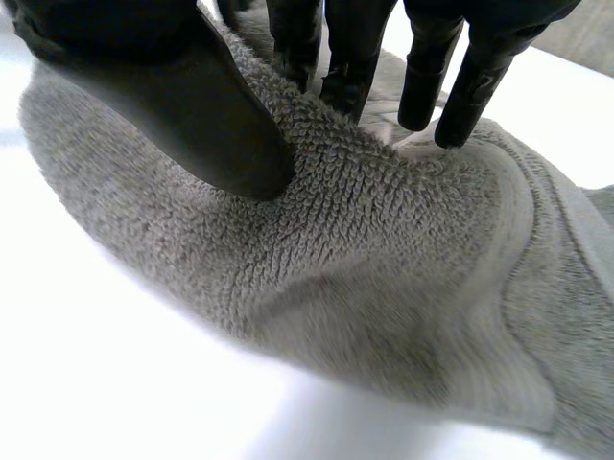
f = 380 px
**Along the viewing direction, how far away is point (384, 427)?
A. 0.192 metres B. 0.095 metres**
A.

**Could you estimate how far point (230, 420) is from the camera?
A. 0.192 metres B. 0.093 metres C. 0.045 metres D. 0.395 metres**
A.

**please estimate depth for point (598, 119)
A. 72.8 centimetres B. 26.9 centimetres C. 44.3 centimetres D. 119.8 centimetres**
C.

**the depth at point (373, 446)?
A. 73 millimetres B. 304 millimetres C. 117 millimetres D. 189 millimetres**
D.

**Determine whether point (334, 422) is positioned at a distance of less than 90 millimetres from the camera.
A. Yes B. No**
B.

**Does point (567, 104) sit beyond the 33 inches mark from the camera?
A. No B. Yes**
A.

